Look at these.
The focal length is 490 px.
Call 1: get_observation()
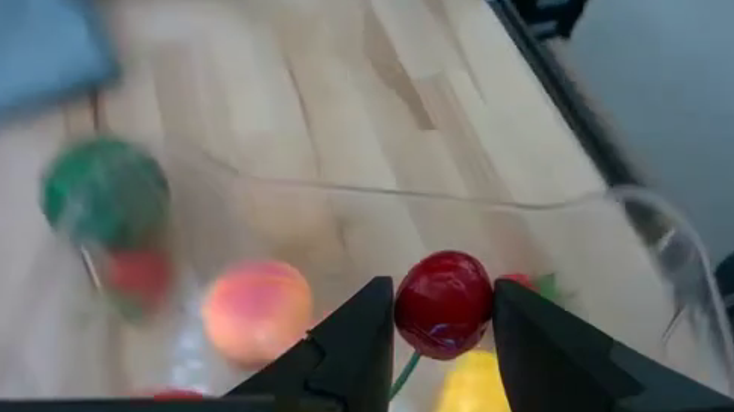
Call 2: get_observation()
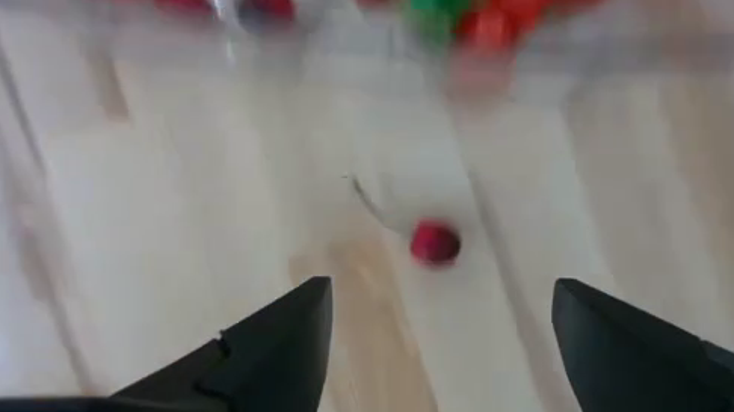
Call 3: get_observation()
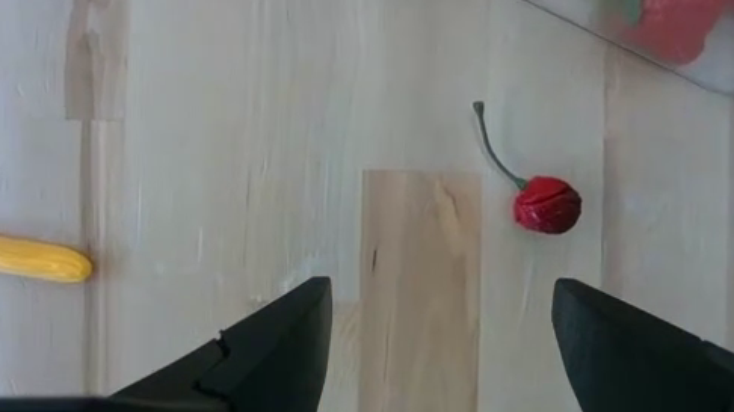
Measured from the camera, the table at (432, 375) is 176 mm away.
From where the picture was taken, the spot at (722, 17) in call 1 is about 1511 mm away.
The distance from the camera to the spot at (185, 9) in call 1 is 389 mm.
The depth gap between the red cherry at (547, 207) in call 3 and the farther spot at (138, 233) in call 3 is 26 mm.
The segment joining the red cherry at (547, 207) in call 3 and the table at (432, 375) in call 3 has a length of 73 mm.
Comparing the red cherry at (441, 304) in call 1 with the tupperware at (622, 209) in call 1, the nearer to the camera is the red cherry.
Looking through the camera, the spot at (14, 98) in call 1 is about 331 mm away.
